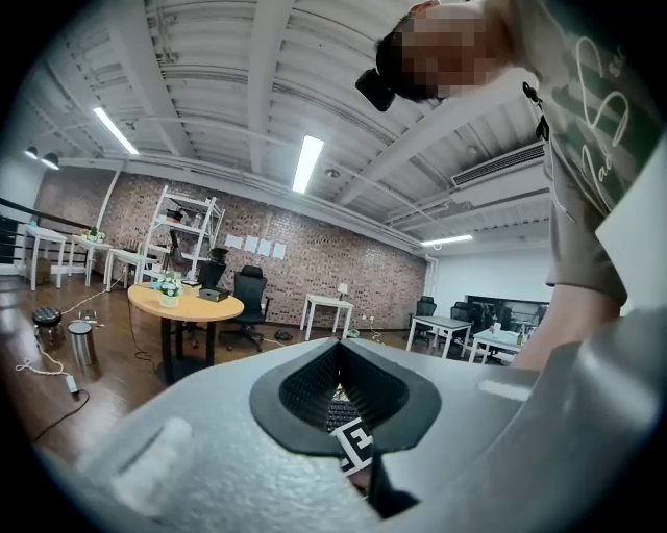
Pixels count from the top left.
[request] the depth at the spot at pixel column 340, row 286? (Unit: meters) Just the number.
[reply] 3.14
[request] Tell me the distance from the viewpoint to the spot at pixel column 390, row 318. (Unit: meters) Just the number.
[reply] 3.95
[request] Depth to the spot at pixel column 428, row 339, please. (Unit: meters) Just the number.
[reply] 3.30
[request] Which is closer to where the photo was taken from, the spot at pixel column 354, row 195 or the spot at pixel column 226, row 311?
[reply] spot at pixel column 226, row 311
